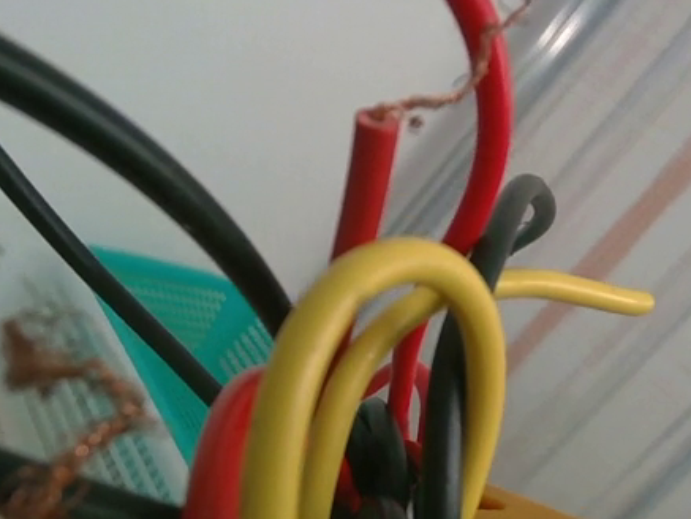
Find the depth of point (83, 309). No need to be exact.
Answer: 53 centimeters
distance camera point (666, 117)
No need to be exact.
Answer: 75 centimeters
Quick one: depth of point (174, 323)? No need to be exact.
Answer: 73 centimeters
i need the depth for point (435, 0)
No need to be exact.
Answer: 76 centimeters
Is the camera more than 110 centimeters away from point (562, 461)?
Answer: no
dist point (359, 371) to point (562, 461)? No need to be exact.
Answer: 76 centimeters
